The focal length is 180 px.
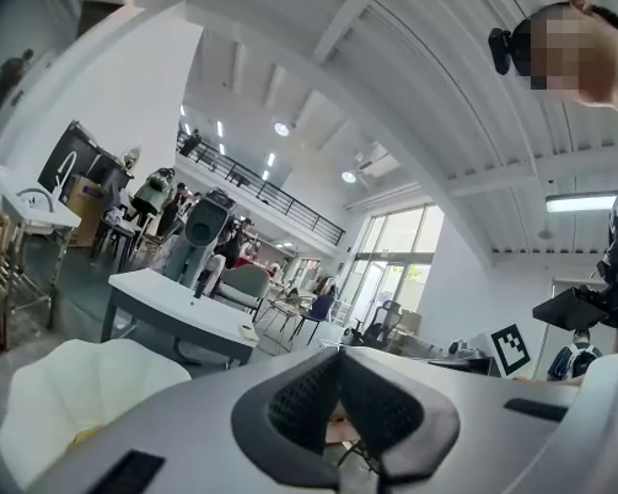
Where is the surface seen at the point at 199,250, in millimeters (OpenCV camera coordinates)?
(-1160, 26, 1881)

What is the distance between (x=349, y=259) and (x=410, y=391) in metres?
7.550

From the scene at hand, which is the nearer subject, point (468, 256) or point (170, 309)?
point (170, 309)

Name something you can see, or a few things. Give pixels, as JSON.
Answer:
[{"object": "chair", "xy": [70, 393]}]

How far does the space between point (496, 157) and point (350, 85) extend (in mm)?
1824

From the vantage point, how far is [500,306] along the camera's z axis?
2381 millimetres

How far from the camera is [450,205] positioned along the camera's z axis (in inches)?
87.45

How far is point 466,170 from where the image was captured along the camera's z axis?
1822 millimetres

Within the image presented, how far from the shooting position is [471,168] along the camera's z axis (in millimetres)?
1760

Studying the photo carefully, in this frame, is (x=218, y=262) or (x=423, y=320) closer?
(x=218, y=262)

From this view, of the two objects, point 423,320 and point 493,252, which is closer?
point 493,252

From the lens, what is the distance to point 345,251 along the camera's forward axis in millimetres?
7495

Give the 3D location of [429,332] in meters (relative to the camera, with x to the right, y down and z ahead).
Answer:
(2.759, 2.008, 3.538)

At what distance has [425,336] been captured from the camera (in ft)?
11.711

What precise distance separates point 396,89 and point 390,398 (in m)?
2.347

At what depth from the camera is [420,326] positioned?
3817 millimetres

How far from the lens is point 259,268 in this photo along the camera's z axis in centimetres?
191.8

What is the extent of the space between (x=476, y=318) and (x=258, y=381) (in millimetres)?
4536
